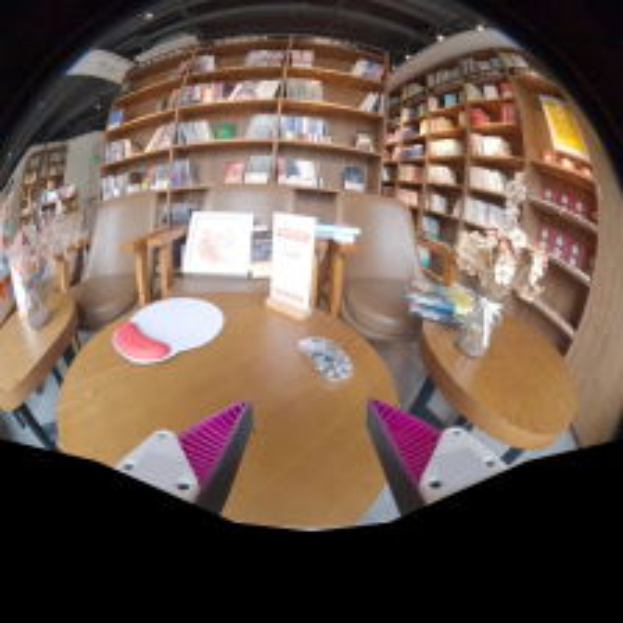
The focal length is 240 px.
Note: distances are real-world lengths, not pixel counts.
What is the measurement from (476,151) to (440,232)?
1310 mm

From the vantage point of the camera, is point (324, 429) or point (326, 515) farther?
point (324, 429)

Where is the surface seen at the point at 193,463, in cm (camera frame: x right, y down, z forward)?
(-5.0, 6.4, 7.8)

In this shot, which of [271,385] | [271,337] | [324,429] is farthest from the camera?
[271,337]

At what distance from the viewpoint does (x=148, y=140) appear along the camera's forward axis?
144.2cm

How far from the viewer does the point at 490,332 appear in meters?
0.423

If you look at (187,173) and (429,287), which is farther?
(187,173)

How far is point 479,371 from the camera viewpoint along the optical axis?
415 millimetres

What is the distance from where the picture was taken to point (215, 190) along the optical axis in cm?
101.5

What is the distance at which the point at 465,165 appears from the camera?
1875 mm

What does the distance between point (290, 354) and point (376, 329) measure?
47.3cm

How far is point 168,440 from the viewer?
86 millimetres

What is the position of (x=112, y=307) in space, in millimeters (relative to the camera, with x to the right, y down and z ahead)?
(-744, -12, 677)

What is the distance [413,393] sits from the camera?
1122 mm

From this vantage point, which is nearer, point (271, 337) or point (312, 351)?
point (312, 351)

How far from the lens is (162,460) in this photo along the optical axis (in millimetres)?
71

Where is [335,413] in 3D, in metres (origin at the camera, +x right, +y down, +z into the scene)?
(0.033, 0.143, 0.319)

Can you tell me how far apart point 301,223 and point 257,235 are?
2.011ft

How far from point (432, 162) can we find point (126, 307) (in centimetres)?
346.6

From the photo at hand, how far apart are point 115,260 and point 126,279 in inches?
7.88

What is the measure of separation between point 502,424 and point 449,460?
376 mm

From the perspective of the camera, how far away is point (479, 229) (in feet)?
6.480

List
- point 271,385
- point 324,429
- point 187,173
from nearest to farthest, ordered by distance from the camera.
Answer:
point 324,429 → point 271,385 → point 187,173
